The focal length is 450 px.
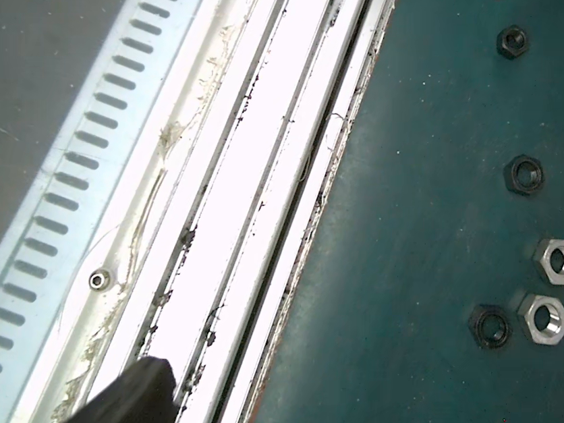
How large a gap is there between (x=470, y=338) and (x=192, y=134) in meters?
0.194

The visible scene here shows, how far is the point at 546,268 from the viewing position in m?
0.251

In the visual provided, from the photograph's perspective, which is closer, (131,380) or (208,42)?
(131,380)

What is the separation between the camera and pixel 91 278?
0.269 m

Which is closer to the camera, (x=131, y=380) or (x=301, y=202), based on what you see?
(x=131, y=380)

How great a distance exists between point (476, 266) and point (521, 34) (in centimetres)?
14.3

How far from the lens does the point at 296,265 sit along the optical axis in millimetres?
269

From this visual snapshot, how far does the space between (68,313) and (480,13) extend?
0.946 feet

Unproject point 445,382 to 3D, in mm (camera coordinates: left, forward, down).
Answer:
(-93, 258, 89)

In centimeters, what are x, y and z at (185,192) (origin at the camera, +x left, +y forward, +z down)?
(5.1, 27.3, -1.2)

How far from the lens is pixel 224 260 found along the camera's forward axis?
0.888 ft

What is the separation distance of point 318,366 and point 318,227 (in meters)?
0.069

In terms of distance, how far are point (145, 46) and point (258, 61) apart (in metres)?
0.066

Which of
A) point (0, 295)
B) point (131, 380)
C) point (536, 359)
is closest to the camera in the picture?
point (131, 380)

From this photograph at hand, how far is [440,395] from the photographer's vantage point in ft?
0.848

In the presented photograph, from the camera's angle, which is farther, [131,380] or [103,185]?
[103,185]

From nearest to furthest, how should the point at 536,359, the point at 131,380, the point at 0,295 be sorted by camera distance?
the point at 131,380 < the point at 536,359 < the point at 0,295

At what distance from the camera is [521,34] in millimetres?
260

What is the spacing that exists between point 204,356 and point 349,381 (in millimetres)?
78

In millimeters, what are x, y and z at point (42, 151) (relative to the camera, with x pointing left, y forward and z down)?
(126, 280, -33)

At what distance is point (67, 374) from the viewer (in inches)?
10.61

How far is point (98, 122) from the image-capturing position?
0.917 feet

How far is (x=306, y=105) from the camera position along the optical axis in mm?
273
